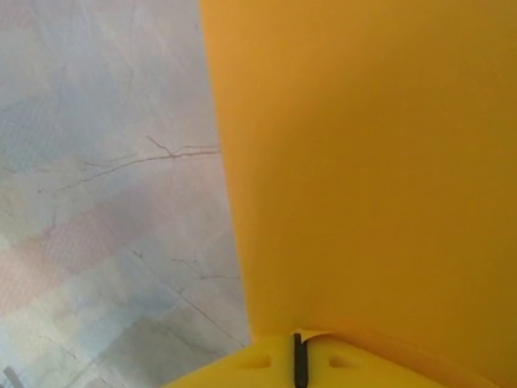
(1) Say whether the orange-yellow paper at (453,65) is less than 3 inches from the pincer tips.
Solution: yes
